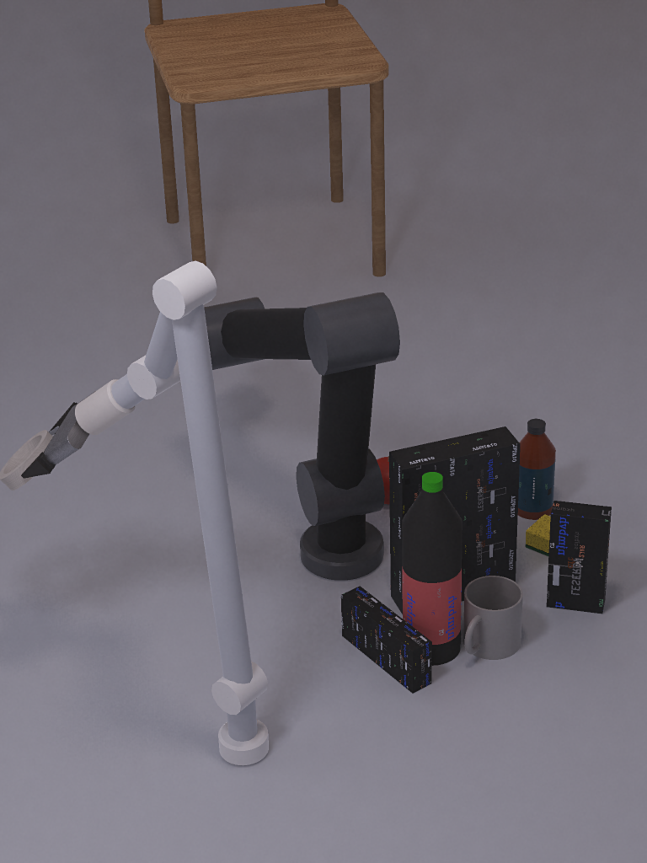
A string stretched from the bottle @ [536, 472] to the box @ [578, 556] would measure 0.25m.
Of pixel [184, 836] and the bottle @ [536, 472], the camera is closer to pixel [184, 836].
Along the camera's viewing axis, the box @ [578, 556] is 2.75m out.
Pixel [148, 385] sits 2.39m from the camera.
